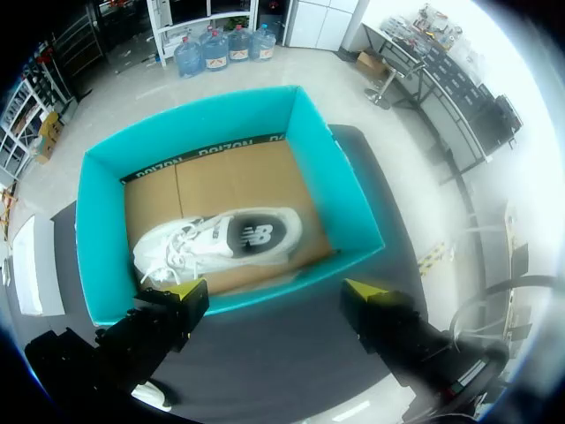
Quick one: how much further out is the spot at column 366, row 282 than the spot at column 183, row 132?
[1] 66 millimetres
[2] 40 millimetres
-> 1
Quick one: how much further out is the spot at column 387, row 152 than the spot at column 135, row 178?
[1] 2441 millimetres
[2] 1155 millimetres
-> 2
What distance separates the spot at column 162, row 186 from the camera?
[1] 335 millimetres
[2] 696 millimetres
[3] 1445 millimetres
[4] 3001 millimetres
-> 1
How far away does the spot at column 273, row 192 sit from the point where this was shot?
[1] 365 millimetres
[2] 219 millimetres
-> 1
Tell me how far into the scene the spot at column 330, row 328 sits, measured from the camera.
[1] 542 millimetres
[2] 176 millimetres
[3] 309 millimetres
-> 3
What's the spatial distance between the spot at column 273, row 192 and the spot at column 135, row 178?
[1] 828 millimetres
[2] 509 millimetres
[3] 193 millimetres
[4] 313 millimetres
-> 4
